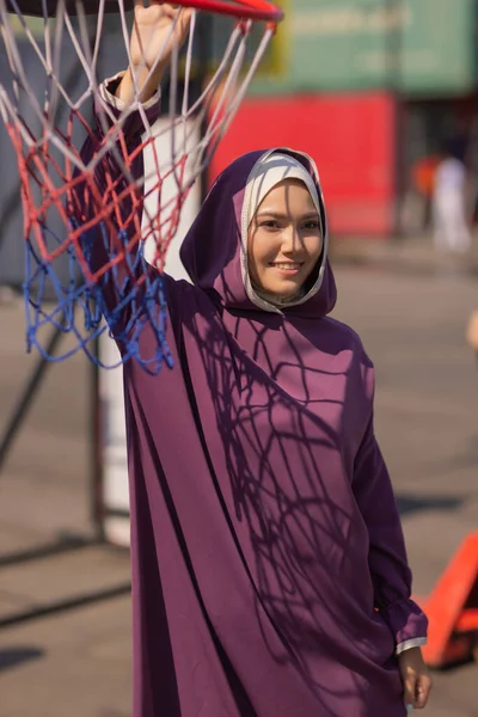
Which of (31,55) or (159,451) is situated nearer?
(159,451)

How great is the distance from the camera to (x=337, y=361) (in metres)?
2.63

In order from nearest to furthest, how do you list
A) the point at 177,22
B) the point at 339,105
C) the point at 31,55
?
the point at 177,22 → the point at 31,55 → the point at 339,105

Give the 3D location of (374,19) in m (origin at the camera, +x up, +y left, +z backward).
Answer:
(8.17, -3.27, -30.05)

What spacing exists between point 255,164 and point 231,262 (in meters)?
0.21

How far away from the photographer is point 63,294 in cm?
253

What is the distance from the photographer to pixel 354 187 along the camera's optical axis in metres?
27.5

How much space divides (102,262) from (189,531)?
578mm

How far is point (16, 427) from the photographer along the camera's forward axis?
555cm

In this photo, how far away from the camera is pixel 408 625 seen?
2.71m

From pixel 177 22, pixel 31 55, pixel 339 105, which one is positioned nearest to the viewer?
pixel 177 22

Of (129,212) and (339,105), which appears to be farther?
(339,105)

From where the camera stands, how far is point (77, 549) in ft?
20.1

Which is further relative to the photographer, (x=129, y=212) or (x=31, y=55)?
(x=31, y=55)

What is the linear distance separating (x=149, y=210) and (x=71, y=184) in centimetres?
53

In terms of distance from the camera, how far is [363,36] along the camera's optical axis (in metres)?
30.3

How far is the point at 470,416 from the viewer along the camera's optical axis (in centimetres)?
916

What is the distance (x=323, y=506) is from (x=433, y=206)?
91.7ft

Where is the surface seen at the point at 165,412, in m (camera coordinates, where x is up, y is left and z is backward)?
(-0.11, 0.15, -2.52)

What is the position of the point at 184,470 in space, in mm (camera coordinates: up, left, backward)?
(-227, 111, -2535)

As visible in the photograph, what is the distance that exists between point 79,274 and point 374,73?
2785 cm

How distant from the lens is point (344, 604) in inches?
103

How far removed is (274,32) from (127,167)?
22.9 inches
